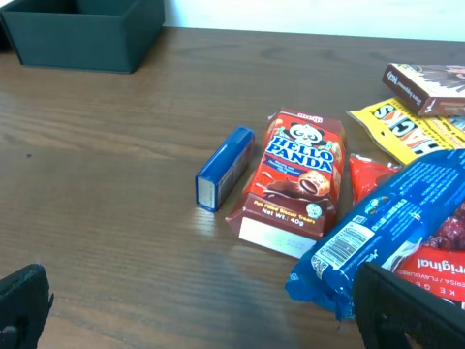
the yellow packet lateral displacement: Right: 22 centimetres.
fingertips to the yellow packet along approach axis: 23 centimetres.
